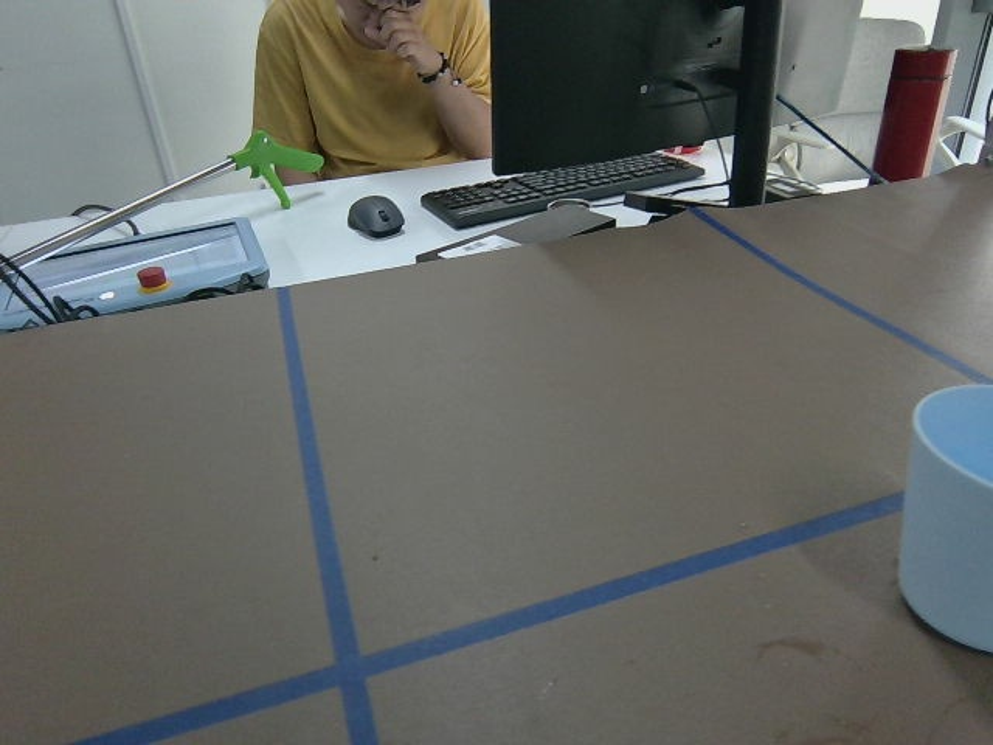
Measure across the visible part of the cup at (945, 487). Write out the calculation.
True size ≈ 9.9 cm
Edges: (945, 390), (945, 635)
Size in the image = 635 - 390 = 245 px
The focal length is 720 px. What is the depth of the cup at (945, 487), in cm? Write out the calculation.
Distance from the camera = focal length · true size / size in the image = 720 · 9.9 / 245 = 29.1 cm
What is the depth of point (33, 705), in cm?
27.5
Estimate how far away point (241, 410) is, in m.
0.438
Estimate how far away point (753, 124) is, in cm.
73.6
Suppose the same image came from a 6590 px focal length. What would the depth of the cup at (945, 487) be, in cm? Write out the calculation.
Distance from the camera = focal length · true size / size in the image = 6590 · 9.9 / 245 = 266.3 cm
